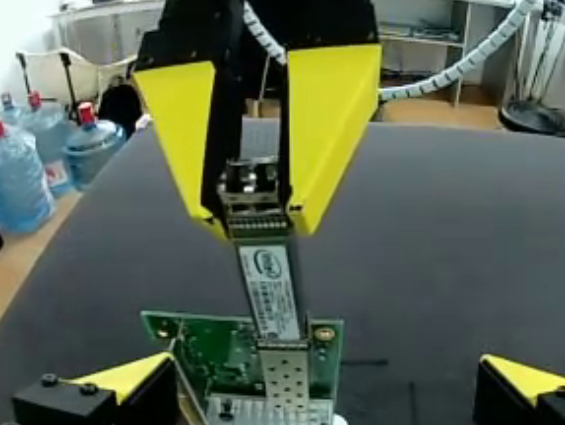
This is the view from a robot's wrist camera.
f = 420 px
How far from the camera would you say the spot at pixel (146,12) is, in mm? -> around 2726 mm
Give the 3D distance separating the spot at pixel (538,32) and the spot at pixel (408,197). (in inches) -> around 87.7 in
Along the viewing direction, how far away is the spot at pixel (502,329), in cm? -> around 28.0 cm
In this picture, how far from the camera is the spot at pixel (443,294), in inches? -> around 12.4 in
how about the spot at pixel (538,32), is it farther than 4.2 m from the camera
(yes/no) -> no
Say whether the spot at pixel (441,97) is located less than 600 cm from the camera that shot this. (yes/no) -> yes
